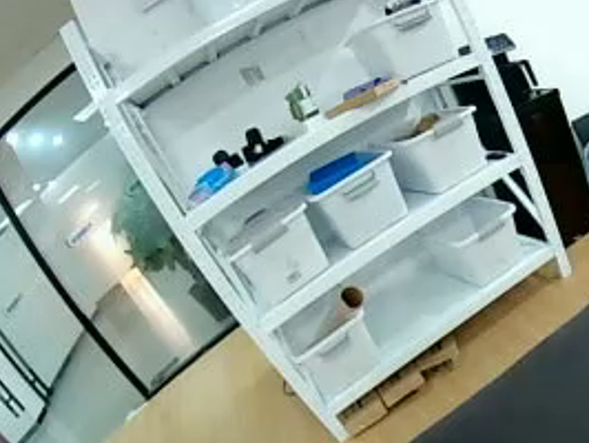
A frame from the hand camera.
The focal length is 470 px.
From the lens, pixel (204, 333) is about 10.3 ft away.
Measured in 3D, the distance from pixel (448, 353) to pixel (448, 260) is 1.2 ft.
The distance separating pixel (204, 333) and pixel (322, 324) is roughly 5.7 ft.
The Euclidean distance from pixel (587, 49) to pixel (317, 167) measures 5.0 ft.
